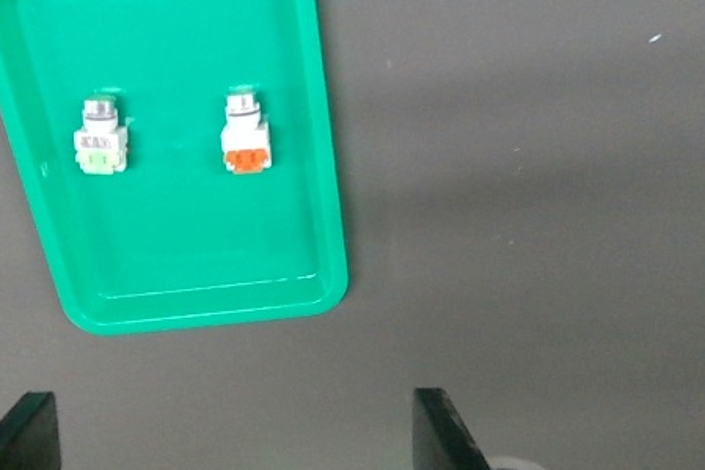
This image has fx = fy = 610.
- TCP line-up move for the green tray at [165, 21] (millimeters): 80 to the left, then 177 up
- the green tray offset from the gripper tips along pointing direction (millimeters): 342
